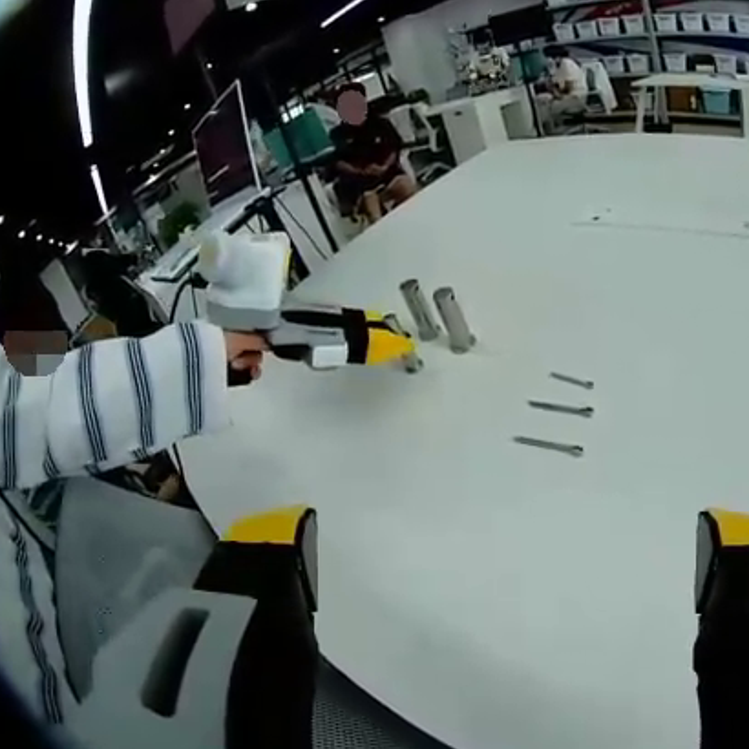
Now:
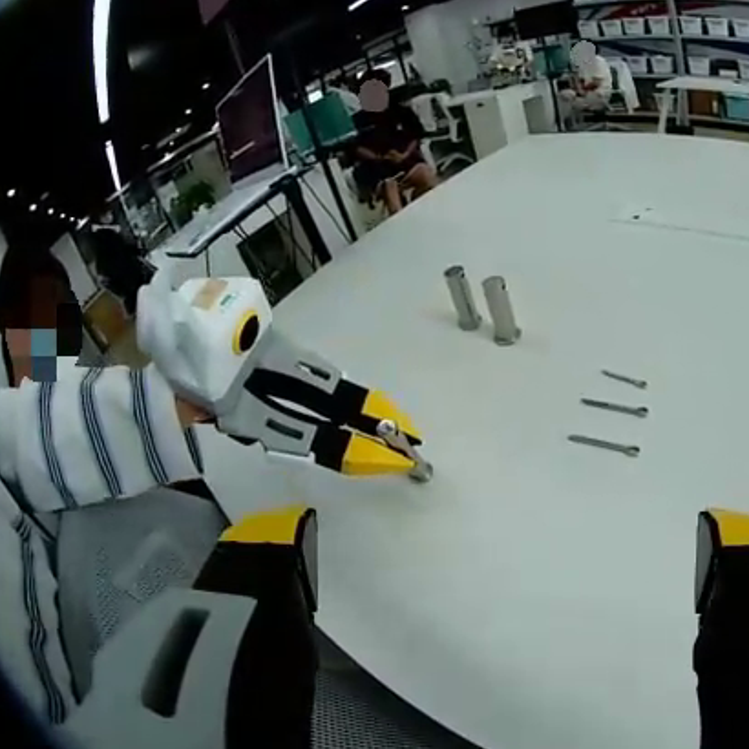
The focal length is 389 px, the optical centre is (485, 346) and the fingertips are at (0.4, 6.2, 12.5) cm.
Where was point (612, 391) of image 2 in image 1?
[558, 392]
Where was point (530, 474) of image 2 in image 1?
[476, 476]
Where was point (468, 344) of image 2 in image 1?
[426, 353]
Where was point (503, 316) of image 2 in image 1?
[456, 325]
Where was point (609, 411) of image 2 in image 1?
[554, 412]
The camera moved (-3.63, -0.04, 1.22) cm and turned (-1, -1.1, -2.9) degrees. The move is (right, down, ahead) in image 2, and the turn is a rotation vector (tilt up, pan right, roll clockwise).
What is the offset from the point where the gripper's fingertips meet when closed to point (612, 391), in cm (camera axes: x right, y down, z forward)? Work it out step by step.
Same point in image 1: (558, 392)
Lens distortion: too large to triangulate
Estimated depth ≈ 29.3 cm
Right of the camera ≈ 10.0 cm
Down from the camera ≈ 3.6 cm
Offset = (right, down, depth) - fingertips = (10.0, 3.6, 29.3) - (0.4, 6.2, 12.5) = (9.6, -2.6, 16.8) cm
Would the fingertips close on that exact spot? no
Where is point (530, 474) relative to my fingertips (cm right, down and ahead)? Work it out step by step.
Same point in image 1: (476, 476)
Lens distortion: small
Corrected for the turn = (476, 476) rotated by (1, 1.1, 2.9) degrees = (477, 468)
Parallax in x = 477 - 530 = -53 px
Pixels from centre = 477 - 485 = -8 px
Depth = (focal length · move right - pixels from centre · move ahead) / parallax = (389 · (-3.63) - (-8) · 1.22) / (-53) = (-1412.07 - (-9.76)) / (-53) = -1402.31 / (-53) = 26.5 cm
Right of the camera ≈ 3.2 cm
Down from the camera ≈ 9.1 cm
Offset = (right, down, depth) - fingertips = (3.2, 9.1, 26.5) - (0.4, 6.2, 12.5) = (2.8, 2.9, 14.0) cm
Would the fingertips close on that exact spot? no
